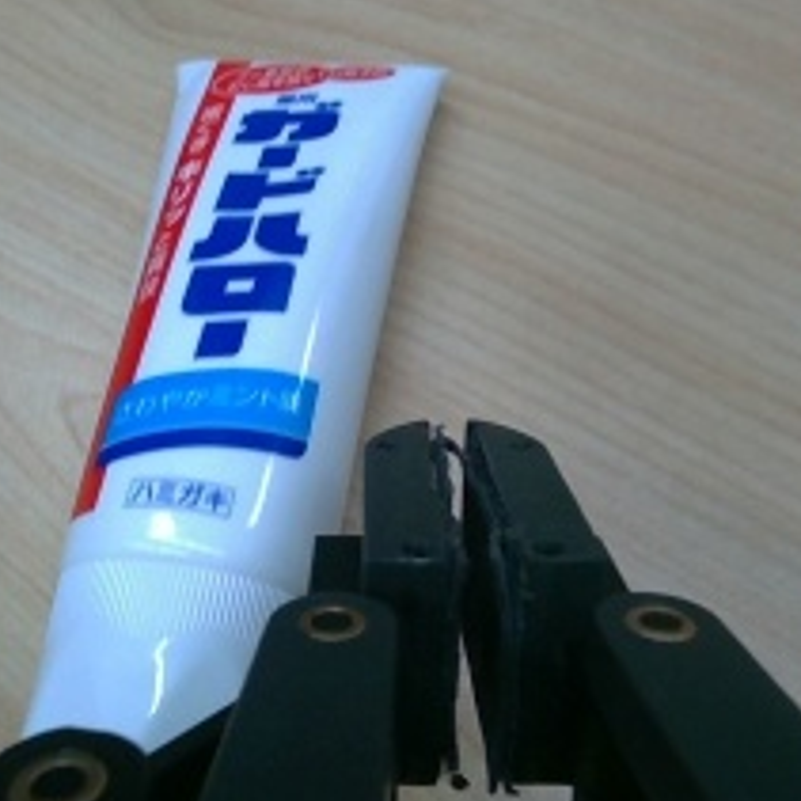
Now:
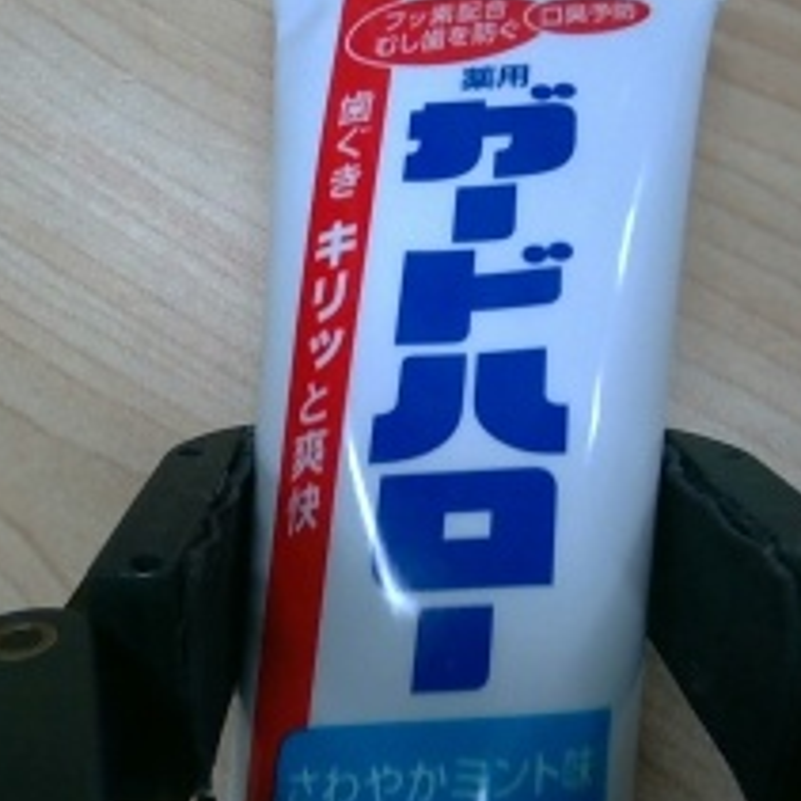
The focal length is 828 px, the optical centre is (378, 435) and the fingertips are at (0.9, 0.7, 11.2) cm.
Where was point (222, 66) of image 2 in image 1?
[142, 120]
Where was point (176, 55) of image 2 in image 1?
[119, 114]
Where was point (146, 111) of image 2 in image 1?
[95, 145]
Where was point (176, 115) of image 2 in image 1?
[112, 145]
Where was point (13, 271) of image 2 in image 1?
out of view
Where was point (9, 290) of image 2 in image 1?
out of view
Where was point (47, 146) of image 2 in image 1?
[31, 163]
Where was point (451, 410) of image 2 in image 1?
[241, 237]
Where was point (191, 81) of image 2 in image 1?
[124, 127]
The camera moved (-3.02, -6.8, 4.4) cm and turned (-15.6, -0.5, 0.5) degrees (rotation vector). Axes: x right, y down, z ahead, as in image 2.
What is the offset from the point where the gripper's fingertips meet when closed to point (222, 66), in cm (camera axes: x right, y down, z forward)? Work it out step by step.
Match in image 1: (142, 120)
Lens distortion: small
Without the rotation = (142, 120) rotated by (15.6, 0.5, -0.5) degrees = (108, -172)
Parallax in y = -172 − 66 = -238 px
Pixels from centre = -172 − 435 = -607 px
Depth = (focal length × move down − pixels from centre × move ahead) ÷ parallax = (828 × (-6.8) − (-607) × 4.4) ÷ (-238) = (-5630.4 − (-2670.8)) ÷ (-238) = -2959.6 ÷ (-238) = 12.4 cm
Right of the camera = (x − centre x) × depth ÷ focal length = (222 − 378) × 12.4 ÷ 828 = -2.3 cm
Down from the camera = (y − centre y) × depth ÷ focal length = (66 − 435) × 12.4 ÷ 828 = -5.5 cm
From the fingertips = (right, down, depth) − fingertips = (-2.3, -5.5, 12.4) − (0.9, 0.7, 11.2) = (-3.2, -6.2, 1.2) cm
Between the fingers? no
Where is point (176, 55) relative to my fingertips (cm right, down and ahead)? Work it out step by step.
Match in image 1: (119, 114)
Lens distortion: small
Without the rotation = (119, 114) rotated by (15.6, 0.5, -0.5) degrees = (81, -180)
Parallax in y = -180 − 55 = -235 px
Pixels from centre = -180 − 435 = -615 px
Depth = (focal length × move down − pixels from centre × move ahead) ÷ parallax = (828 × (-6.8) − (-615) × 4.4) ÷ (-235) = (-5630.4 − (-2706)) ÷ (-235) = -2924.4 ÷ (-235) = 12.4 cm
Right of the camera = (x − centre x) × depth ÷ focal length = (176 − 378) × 12.4 ÷ 828 = -3.0 cm
Down from the camera = (y − centre y) × depth ÷ focal length = (55 − 435) × 12.4 ÷ 828 = -5.7 cm
From the fingertips = (right, down, depth) − fingertips = (-3.0, -5.7, 12.4) − (0.9, 0.7, 11.2) = (-3.9, -6.4, 1.2) cm
Between the fingers? no
